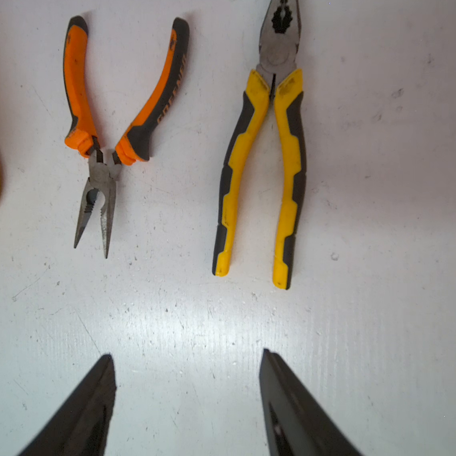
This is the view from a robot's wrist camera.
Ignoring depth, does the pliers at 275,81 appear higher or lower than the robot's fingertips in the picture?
Higher.
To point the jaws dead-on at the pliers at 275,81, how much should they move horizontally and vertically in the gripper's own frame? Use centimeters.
Right by 4.8 cm, then up by 8.3 cm.
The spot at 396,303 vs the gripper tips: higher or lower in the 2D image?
Higher.
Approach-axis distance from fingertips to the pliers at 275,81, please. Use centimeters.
12.3 cm.
